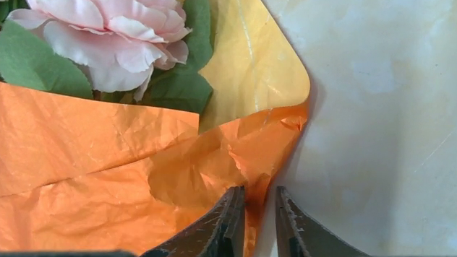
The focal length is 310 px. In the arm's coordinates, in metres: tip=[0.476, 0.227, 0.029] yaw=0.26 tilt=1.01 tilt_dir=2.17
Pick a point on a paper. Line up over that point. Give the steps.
Paper: at (91, 175)
Spot straight below the gripper: (261, 192)
Error right in the picture: about -0.071 m
Error up in the picture: about 0.008 m
Picture right, in the arm's axes = (cos(yaw), sin(yaw)) = (cos(0.26), sin(0.26)) = (0.966, 0.257)
Picture up, in the arm's axes = (-sin(yaw), cos(yaw)) = (-0.257, 0.966)
Move = error right * picture right + error up * picture up = -0.071 * (0.966, 0.257) + 0.008 * (-0.257, 0.966) = (-0.071, -0.011) m
Target = tip + move = (0.476, 0.227) + (-0.071, -0.011) = (0.405, 0.216) m
Distance to move = sqrt((-0.071)^2 + (-0.011)^2) = 0.072 m
Lined up before moving (within 0.02 m)? 0.072 >= 0.02, so no
